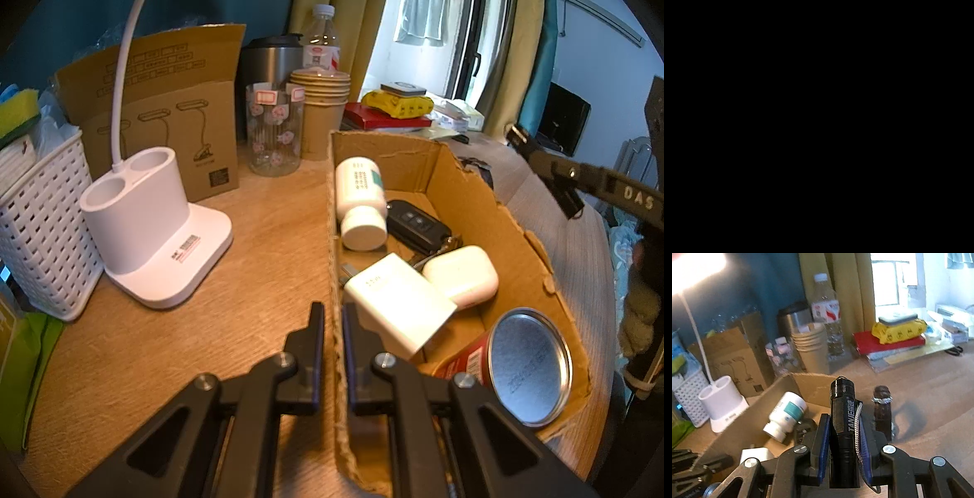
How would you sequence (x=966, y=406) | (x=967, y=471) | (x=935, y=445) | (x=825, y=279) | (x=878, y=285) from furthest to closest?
(x=878, y=285) → (x=825, y=279) → (x=966, y=406) → (x=935, y=445) → (x=967, y=471)

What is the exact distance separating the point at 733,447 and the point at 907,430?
10.04 inches

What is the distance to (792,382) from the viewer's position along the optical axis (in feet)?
0.969

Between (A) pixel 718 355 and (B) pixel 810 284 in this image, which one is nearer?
(A) pixel 718 355

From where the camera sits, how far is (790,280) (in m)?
0.359

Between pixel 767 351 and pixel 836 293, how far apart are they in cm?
21.7

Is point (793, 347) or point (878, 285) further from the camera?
point (878, 285)

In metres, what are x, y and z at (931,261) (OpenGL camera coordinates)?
(1.366, 1.523, -1.438)

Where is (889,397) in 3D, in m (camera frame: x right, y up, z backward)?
(0.082, -0.028, -0.191)

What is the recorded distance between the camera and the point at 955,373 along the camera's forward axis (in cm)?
26.9

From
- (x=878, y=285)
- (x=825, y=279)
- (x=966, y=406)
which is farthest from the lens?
(x=878, y=285)

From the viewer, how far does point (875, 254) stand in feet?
5.188

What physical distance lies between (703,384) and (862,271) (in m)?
0.479

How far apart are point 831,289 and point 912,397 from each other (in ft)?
0.991

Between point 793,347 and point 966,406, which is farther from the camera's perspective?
point 793,347

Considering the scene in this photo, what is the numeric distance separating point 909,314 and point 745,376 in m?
0.417

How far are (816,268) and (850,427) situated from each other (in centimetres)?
37.8

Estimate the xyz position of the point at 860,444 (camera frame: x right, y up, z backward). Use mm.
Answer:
(21, -39, -87)

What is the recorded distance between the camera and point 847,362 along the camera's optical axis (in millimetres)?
415

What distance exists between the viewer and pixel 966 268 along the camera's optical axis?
86.7 centimetres

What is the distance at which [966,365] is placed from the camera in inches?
10.95

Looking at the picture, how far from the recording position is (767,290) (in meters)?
0.355

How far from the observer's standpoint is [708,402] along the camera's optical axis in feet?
0.940
